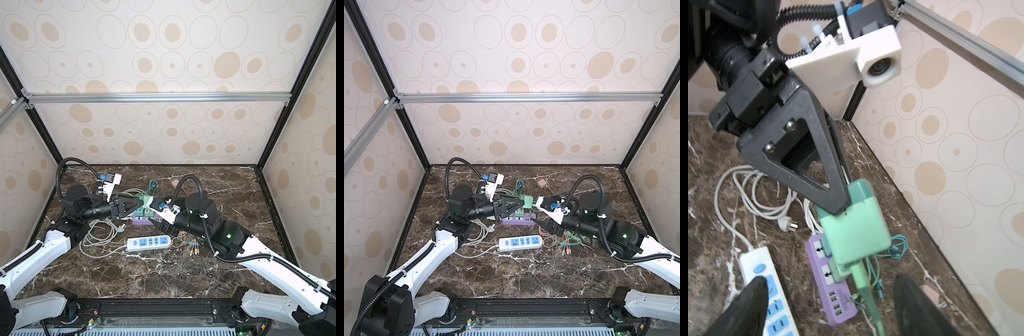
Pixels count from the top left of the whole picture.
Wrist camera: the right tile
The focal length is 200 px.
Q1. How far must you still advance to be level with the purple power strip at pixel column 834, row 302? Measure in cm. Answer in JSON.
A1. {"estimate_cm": 16.2}

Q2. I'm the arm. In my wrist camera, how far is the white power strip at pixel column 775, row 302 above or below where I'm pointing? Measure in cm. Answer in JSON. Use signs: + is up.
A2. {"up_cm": -24.6}

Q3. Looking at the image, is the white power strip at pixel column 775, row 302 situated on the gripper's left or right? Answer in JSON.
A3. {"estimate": "left"}

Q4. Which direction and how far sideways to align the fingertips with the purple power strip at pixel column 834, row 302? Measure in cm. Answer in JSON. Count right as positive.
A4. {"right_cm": 0.9}

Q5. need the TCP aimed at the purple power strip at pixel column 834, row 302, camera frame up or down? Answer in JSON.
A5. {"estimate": "down"}

